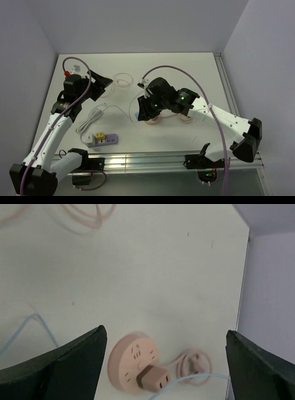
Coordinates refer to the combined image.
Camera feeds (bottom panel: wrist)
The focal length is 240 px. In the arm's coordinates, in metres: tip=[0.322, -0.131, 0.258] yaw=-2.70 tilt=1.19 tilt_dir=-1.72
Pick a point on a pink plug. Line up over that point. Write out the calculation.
Pink plug: pixel (148, 377)
Spot straight below the gripper: (9, 318)
Error right in the image ~ 0.194 m
Error up in the image ~ -0.106 m
Image right, in the arm's axes = (cos(yaw), sin(yaw)) = (cos(-2.70), sin(-2.70)) = (-0.904, -0.427)
Image up, in the arm's axes = (-sin(yaw), cos(yaw)) = (0.427, -0.904)
Move = error right * image right + error up * image up = 0.194 * (-0.904, -0.427) + (-0.106) * (0.427, -0.904) = (-0.221, 0.013) m
New position = tip + move = (0.322, -0.131) + (-0.221, 0.013) = (0.101, -0.118) m
Length of the move = sqrt((-0.221)**2 + 0.013**2) = 0.221 m
Lined up already (within 0.02 m)? 0.221 >= 0.02, so no
